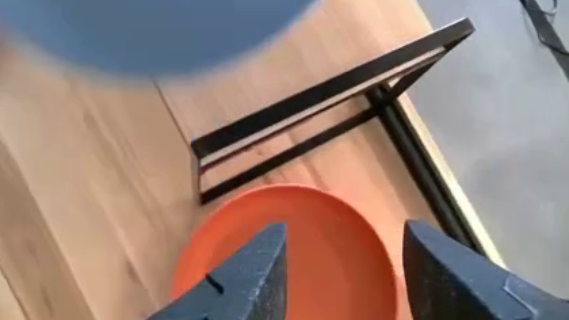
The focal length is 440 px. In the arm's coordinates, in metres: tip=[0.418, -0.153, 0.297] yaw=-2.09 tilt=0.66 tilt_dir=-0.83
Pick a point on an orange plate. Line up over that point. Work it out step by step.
Orange plate: pixel (300, 285)
Going straight down, the gripper lands at: (241, 270)
Gap right in the image ≈ 0.053 m
Gap up in the image ≈ -0.012 m
Image right, in the arm's axes = (cos(yaw), sin(yaw)) = (cos(-2.09), sin(-2.09)) = (-0.496, -0.868)
Image up, in the arm's axes = (-sin(yaw), cos(yaw)) = (0.868, -0.496)
Move = gap right · image right + gap up · image up = 0.053 · (-0.496, -0.868) + (-0.012) · (0.868, -0.496) = (-0.037, -0.040) m
Target = tip + move = (0.418, -0.153) + (-0.037, -0.040) = (0.381, -0.193) m
Length of the move = √((-0.037)² + (-0.040)²) = 0.054 m
Lined up already (within 0.02 m)? 0.054 ≥ 0.02, so no
